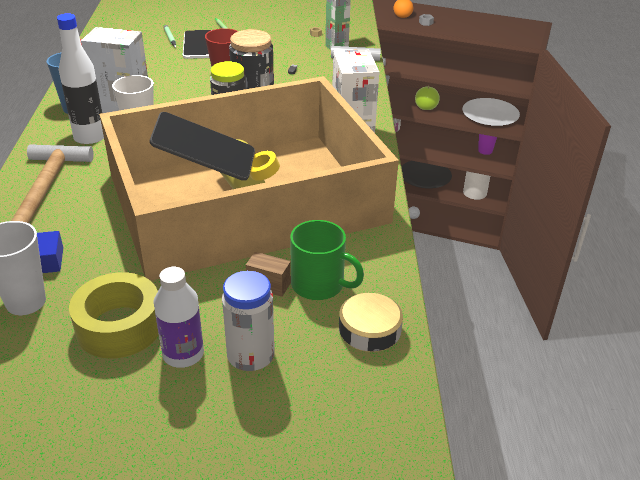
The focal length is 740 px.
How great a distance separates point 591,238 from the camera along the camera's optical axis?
8.890 ft

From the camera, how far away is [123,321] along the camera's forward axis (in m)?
0.955

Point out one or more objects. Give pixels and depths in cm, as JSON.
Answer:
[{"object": "bottle", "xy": [178, 319], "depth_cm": 90.6}, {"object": "hammer", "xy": [48, 173], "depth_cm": 126.0}]

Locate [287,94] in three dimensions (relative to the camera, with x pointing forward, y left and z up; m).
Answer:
(1.326, 0.058, 0.259)

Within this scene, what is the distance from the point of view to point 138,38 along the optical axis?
1.389 metres

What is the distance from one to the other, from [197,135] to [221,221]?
167 millimetres

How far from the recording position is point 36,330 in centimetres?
100.6

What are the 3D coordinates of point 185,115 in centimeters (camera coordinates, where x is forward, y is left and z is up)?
(127.4, 23.0, 21.3)

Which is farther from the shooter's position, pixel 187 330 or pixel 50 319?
pixel 50 319

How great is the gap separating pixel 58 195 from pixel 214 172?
0.866 feet

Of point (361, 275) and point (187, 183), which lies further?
point (187, 183)

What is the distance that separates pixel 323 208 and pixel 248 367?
0.298m

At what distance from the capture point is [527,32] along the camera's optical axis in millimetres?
2269

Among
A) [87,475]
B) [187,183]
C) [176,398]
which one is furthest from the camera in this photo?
[187,183]

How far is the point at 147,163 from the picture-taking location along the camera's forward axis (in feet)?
4.268

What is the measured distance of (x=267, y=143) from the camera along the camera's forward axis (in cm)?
137.2

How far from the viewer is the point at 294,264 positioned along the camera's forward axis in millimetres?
1044

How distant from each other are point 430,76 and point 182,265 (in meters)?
1.484
